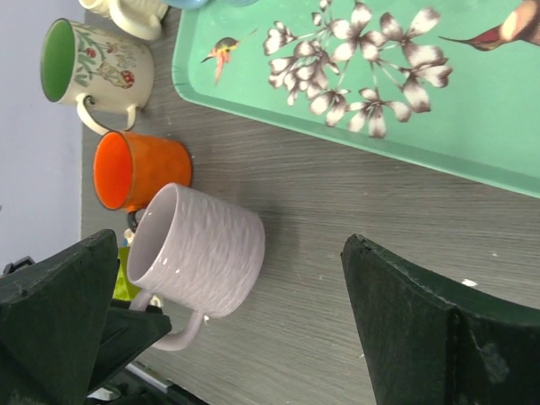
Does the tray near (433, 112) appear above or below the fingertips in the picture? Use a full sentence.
In the picture, the tray near (433, 112) is above the fingertips.
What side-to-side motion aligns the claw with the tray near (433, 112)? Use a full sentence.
I need to move sideways to line up with the tray near (433, 112), and the move is 14.5 cm to the right.
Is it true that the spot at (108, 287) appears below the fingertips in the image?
Yes.
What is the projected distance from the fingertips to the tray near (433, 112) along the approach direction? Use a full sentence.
The approach depth from the fingertips to the tray near (433, 112) is about 14.0 cm.
